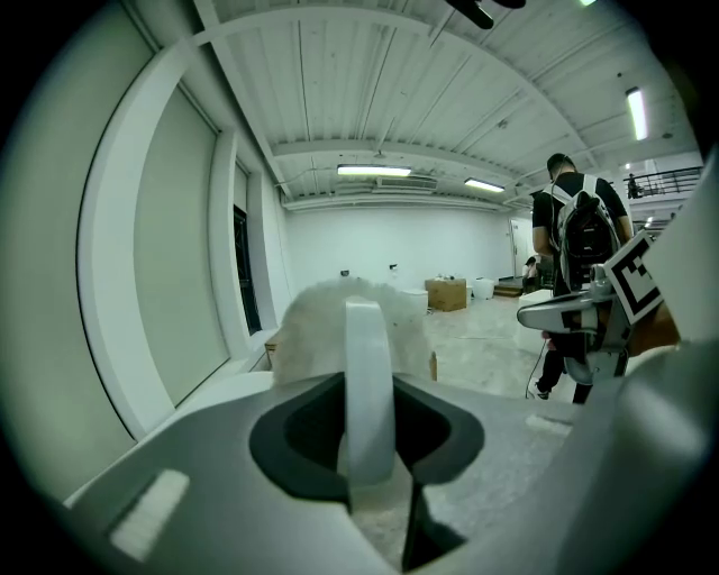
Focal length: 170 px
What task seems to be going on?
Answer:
A gripper seems to be holding or reaching for a pale, upright object with something fluffy behind it.
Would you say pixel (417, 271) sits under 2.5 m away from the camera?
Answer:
No.
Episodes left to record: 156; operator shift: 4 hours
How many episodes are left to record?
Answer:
156 episodes
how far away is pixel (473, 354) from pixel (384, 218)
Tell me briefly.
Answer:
About 3.12 m.
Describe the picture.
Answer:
A fisheye view past a grey gripper with black finger pads shows a pale upright object and something fluffy in a white room, with a person wearing a backpack on the right.
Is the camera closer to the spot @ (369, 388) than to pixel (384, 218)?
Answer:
Yes.
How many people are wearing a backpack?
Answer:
One
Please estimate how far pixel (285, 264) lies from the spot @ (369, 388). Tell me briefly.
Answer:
Roughly 3.01 m in a straight line.
